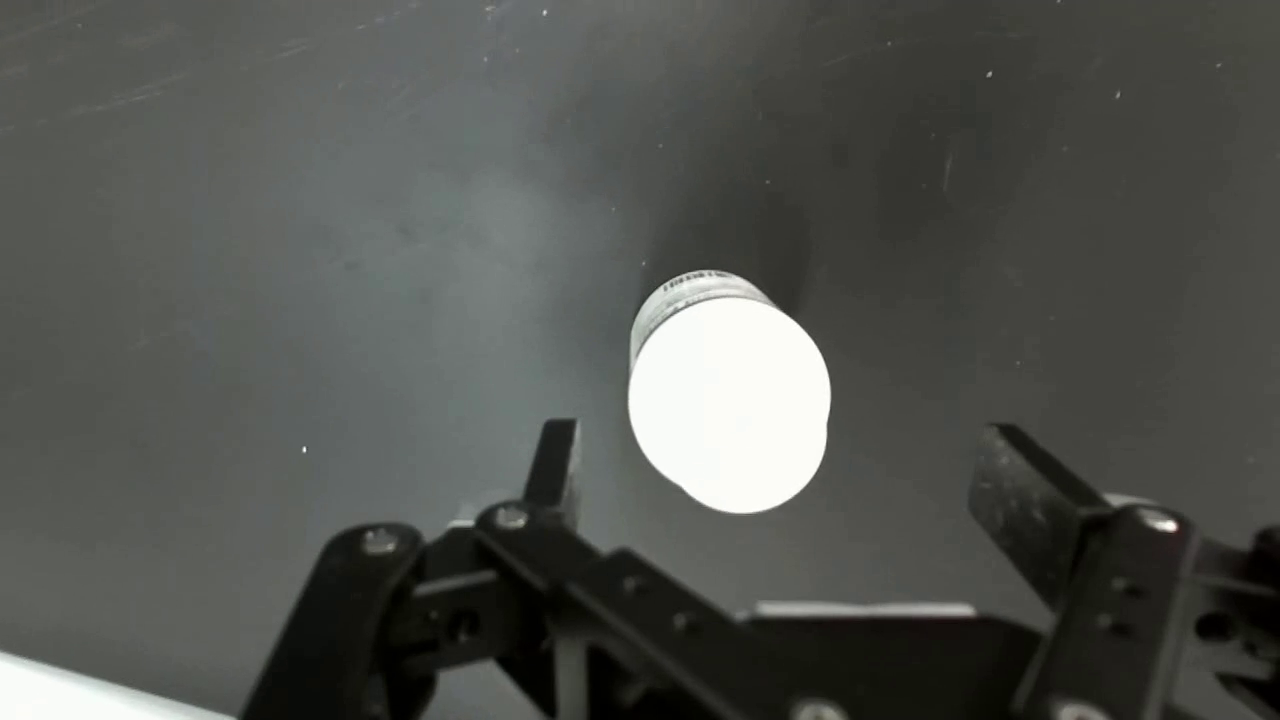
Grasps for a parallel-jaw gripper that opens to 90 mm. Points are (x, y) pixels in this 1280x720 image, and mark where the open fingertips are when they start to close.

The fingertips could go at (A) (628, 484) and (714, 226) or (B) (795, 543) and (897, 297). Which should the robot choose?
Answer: A

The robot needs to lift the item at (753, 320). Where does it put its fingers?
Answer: [[602, 425], [846, 330]]

